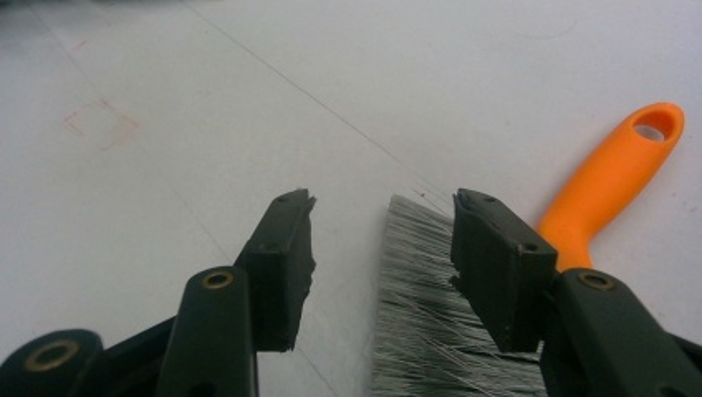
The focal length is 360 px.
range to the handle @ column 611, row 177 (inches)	6
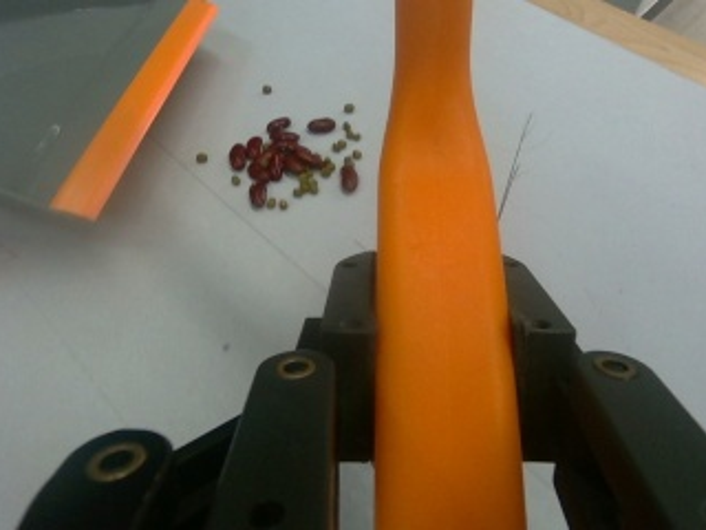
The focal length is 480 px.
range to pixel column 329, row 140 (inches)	11
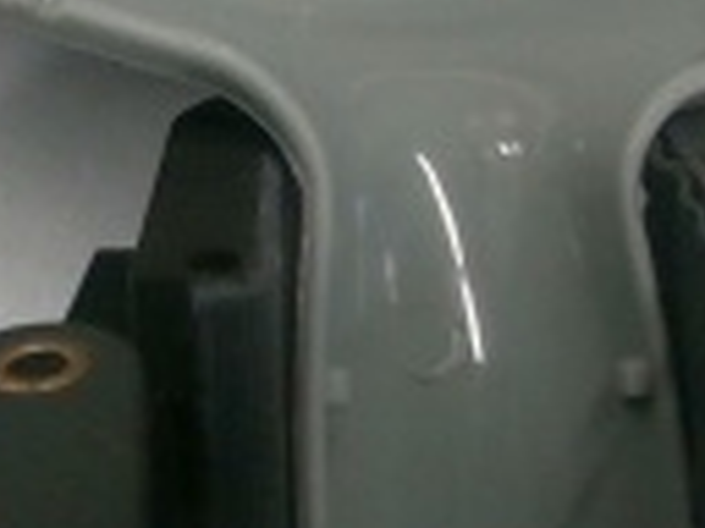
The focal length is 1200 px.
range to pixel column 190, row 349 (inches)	3
